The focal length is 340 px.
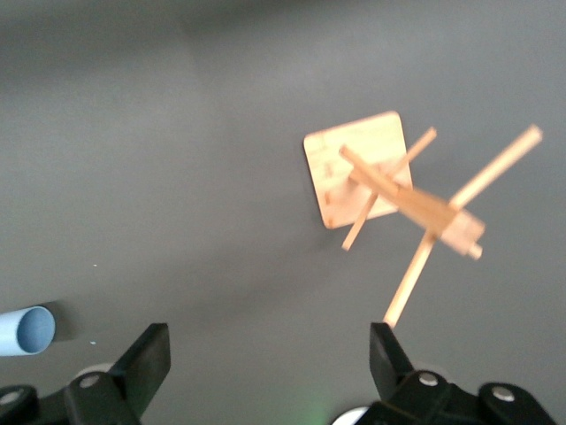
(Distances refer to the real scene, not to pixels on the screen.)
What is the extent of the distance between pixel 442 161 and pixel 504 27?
0.749 feet

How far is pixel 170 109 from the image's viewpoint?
0.550 metres

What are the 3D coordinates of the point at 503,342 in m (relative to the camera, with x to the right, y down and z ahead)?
(0.435, 0.256, 0.676)

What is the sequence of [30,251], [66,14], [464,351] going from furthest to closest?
[464,351] > [30,251] > [66,14]

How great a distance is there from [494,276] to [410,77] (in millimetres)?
401

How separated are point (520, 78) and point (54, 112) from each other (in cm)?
76.3

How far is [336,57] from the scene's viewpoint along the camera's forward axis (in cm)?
54.3

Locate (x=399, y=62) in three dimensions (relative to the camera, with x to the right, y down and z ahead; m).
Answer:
(0.183, -0.244, 0.549)

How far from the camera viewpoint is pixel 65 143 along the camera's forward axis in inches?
21.84

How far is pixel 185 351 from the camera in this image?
649 millimetres

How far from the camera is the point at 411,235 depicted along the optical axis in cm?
61.7

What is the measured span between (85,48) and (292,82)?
1.065 ft

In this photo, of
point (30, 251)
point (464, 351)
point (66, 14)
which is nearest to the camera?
point (66, 14)

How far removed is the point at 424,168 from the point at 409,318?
0.286m

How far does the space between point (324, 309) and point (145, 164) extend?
0.409m

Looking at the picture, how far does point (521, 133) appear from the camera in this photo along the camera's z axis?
584 millimetres

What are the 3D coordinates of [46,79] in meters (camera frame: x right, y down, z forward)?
(-0.375, -0.211, 0.531)

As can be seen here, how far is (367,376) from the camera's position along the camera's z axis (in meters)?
0.679

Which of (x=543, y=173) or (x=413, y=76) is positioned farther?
(x=543, y=173)

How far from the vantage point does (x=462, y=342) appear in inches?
26.44

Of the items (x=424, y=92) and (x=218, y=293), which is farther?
(x=218, y=293)

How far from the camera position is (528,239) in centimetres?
62.9

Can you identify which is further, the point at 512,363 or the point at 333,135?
the point at 512,363
